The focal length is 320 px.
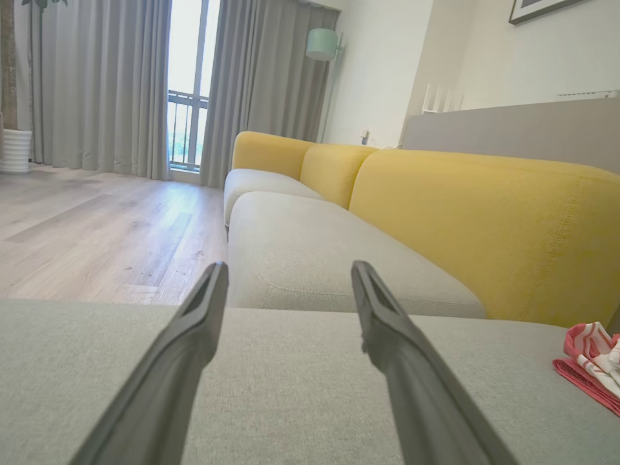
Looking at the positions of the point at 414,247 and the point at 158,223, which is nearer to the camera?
the point at 414,247

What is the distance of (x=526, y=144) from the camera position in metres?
1.134

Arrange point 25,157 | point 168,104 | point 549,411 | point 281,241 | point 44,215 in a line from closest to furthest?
point 549,411 → point 281,241 → point 44,215 → point 25,157 → point 168,104

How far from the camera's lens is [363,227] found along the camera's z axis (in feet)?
3.761

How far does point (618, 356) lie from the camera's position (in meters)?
0.375

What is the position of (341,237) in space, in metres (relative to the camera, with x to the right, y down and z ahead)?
(0.090, 0.016, 0.930)

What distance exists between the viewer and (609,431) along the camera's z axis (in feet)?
1.015

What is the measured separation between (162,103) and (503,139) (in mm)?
3146

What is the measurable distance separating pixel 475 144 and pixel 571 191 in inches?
29.33

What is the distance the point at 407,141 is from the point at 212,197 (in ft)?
6.105

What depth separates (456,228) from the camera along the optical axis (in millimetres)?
941

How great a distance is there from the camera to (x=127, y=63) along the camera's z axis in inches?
119.84

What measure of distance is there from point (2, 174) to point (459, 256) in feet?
10.599

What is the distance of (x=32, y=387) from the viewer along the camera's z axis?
225 mm

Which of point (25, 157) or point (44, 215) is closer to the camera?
point (44, 215)

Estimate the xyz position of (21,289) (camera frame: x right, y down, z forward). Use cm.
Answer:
(-94.3, 18.6, 93.9)

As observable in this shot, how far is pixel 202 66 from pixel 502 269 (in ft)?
11.725

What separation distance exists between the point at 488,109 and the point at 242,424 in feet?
4.844

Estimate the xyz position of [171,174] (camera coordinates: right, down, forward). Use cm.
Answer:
(-154.2, -64.6, 344.2)

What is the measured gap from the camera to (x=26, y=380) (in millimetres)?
230

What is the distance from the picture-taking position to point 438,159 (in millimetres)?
1141

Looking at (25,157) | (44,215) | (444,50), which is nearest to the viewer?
(44,215)
